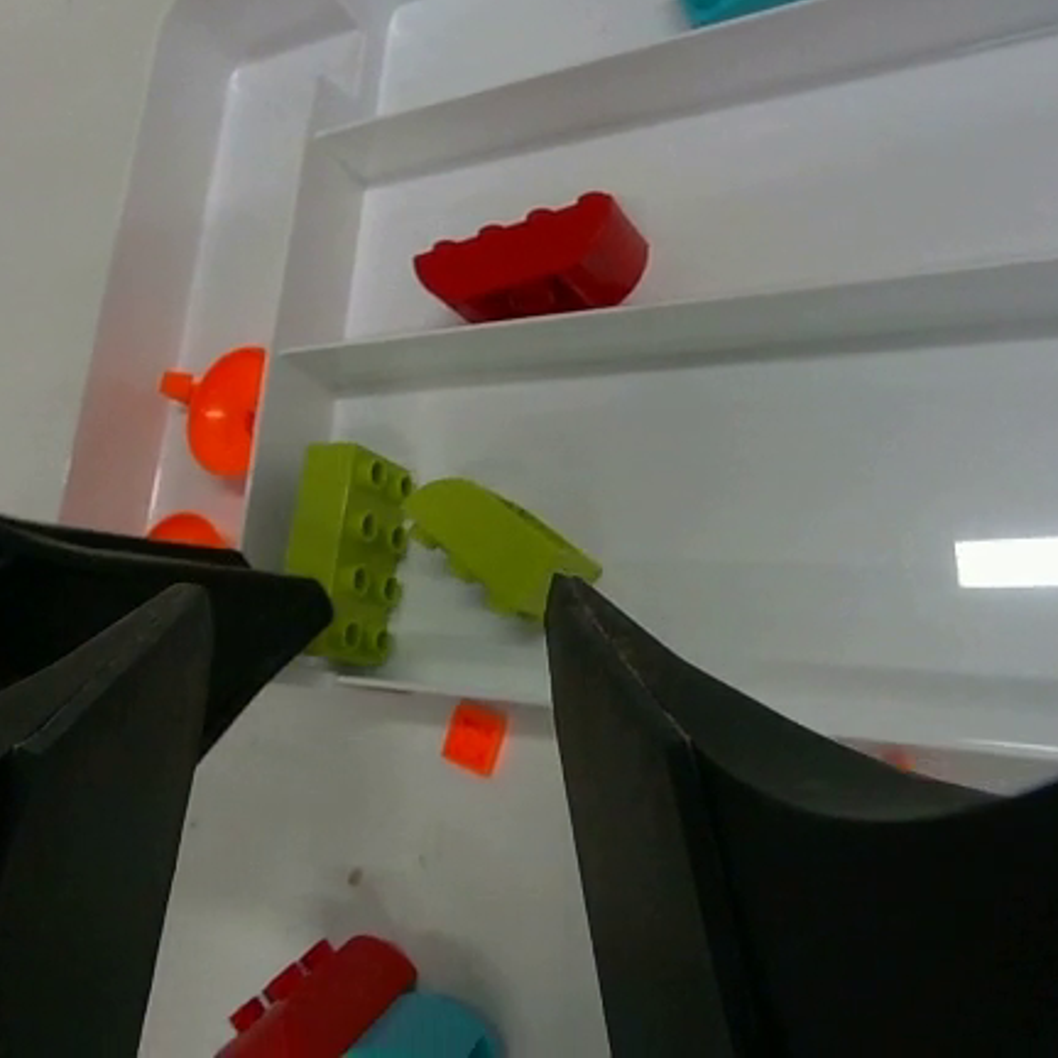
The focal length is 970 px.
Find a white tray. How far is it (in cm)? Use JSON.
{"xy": [900, 348], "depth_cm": 24.1}
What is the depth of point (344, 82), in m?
0.379
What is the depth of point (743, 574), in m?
0.248
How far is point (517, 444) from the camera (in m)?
0.294
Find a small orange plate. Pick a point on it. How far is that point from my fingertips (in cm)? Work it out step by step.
Where the fingertips would meet: pixel (377, 602), depth: about 14.9 cm
Small orange plate: pixel (473, 738), depth: about 27.8 cm
Forward = object depth - fingertip depth = 27.8 - 14.9 = 12.9 cm
Right of the fingertips: about 2.3 cm
Down from the fingertips: about 5.6 cm
Straight-line distance = sqrt(forward^2 + right^2 + down^2) = sqrt(12.9^2 + 2.3^2 + 5.6^2) = 14.2 cm
